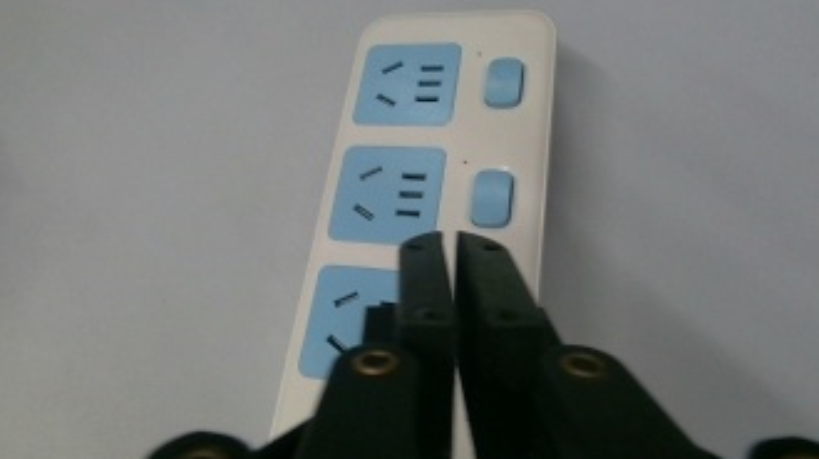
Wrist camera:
the blue switch near (x=495, y=182) measured length (cm) ... 1.8
the blue switch near (x=495, y=182) width estimate (cm) ... 1.2
the power strip near (x=440, y=155) observed depth (cm) ... 17.2
